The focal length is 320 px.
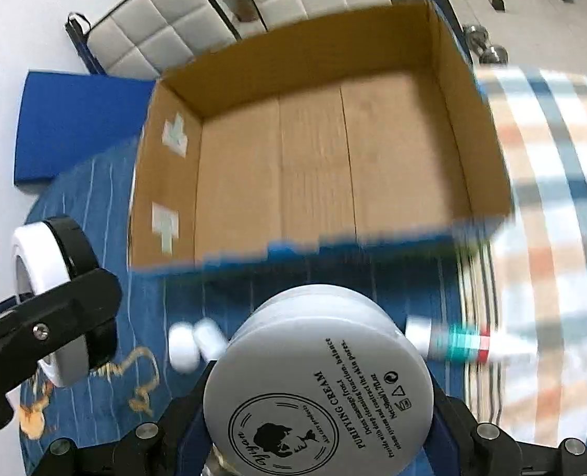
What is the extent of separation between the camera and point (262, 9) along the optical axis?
2.580ft

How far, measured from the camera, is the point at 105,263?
17.47 inches

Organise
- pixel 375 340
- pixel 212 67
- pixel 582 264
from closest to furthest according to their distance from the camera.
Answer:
pixel 375 340
pixel 582 264
pixel 212 67

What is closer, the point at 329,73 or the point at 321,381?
the point at 321,381

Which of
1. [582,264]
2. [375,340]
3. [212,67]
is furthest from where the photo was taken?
[212,67]

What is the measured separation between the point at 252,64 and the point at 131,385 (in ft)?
1.485

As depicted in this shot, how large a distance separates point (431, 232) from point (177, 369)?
0.318 m

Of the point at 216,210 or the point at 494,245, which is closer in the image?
the point at 494,245

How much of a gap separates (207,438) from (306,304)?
0.053 metres

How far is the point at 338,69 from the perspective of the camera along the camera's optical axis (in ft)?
1.162

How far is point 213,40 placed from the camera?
753 mm

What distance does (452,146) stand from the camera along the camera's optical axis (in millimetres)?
308

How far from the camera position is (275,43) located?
316mm

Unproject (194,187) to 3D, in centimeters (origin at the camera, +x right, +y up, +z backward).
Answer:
(-12.9, 6.8, -40.2)

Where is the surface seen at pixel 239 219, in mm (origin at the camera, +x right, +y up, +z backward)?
(-64, 22, -379)

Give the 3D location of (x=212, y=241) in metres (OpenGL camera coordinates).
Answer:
(-0.099, -0.002, -0.385)

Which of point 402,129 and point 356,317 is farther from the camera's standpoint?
point 402,129

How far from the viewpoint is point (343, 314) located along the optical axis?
81 millimetres

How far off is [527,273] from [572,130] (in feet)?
0.657

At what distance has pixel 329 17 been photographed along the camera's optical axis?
0.919 feet

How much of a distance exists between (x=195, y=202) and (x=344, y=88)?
0.236 m

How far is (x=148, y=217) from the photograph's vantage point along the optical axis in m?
0.324

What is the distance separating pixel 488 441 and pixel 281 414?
0.188 feet
